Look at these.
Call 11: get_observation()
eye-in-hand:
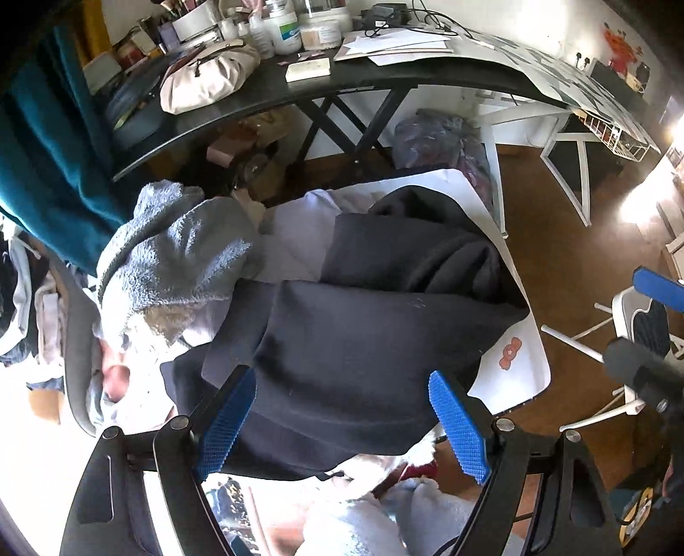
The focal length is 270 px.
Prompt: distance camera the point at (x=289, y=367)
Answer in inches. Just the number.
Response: 8.9

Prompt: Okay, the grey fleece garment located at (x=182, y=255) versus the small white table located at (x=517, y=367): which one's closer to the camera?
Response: grey fleece garment

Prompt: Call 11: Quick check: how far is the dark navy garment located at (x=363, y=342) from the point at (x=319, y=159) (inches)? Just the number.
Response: 42.9

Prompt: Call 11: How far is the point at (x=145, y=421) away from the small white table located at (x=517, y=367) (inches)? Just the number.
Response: 26.2

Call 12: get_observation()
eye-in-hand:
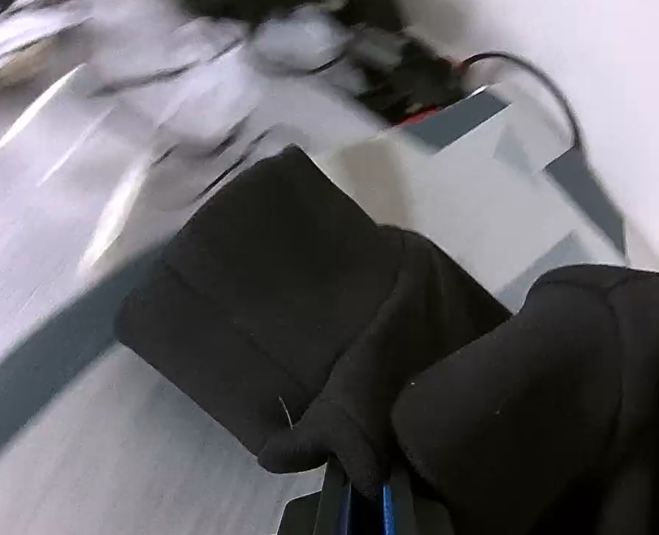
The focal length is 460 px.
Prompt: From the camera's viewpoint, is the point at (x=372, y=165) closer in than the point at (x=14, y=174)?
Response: No.

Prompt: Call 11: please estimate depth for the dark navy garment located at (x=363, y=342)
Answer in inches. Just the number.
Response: 8.5

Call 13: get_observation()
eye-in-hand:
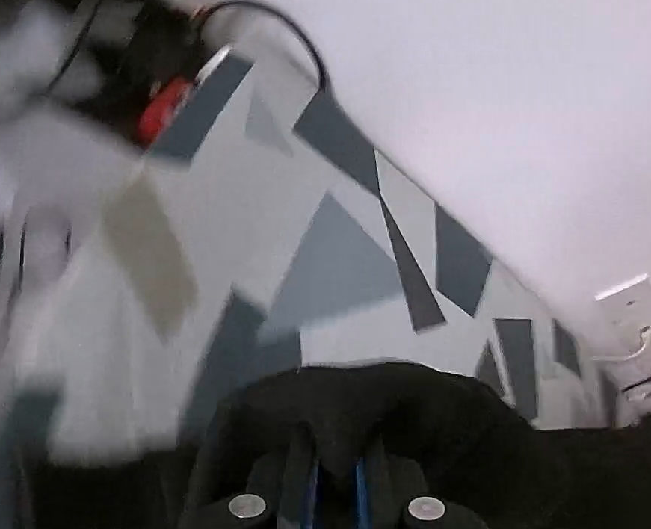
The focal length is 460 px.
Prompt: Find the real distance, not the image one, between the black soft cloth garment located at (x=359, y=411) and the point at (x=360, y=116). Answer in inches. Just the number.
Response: 13.6

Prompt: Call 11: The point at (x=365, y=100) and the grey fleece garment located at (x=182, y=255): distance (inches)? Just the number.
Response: 37.1

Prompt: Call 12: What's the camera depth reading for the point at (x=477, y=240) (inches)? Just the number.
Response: 9.3

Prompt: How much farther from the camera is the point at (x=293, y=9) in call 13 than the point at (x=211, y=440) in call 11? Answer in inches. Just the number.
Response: 10.8

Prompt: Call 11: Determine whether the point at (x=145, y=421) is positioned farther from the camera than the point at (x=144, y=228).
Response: Yes.

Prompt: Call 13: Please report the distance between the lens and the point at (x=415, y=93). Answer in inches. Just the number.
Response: 15.0

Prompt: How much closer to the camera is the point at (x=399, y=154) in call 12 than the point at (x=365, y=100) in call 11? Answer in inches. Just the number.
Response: 24.3

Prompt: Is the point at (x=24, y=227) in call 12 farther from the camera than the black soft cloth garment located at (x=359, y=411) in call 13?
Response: Yes.

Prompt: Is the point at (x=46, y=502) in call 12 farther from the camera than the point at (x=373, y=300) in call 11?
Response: No.

